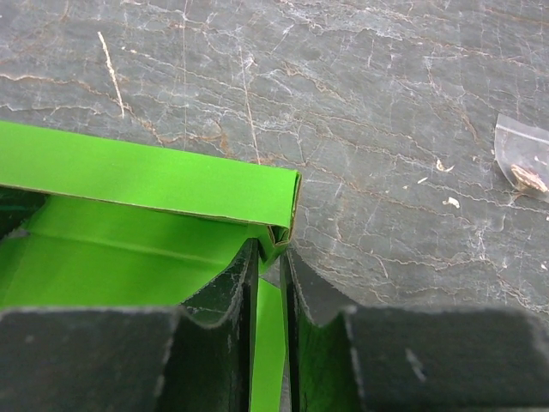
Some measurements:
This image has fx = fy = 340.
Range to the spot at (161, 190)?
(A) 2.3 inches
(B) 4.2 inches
B
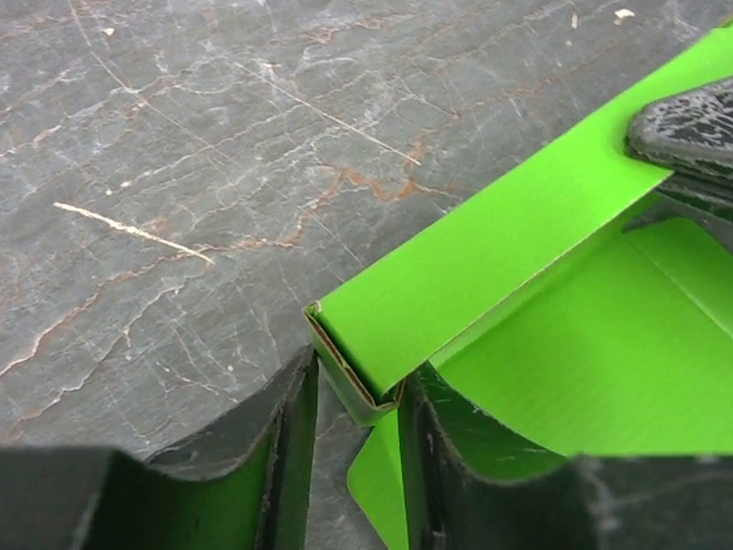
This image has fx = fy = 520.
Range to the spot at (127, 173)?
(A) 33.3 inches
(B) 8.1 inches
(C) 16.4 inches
B
